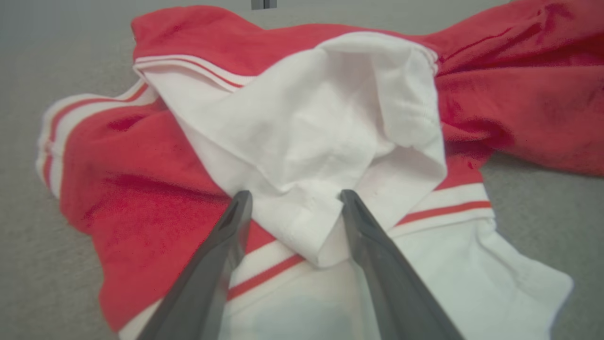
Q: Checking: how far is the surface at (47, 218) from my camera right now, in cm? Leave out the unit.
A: 9.6
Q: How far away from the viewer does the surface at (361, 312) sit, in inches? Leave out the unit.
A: 3.4
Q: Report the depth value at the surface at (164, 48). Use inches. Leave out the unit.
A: 4.7
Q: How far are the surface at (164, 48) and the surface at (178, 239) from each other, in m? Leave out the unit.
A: 0.100
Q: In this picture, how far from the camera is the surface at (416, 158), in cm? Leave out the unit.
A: 10.7
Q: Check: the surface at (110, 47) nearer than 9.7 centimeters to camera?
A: No.
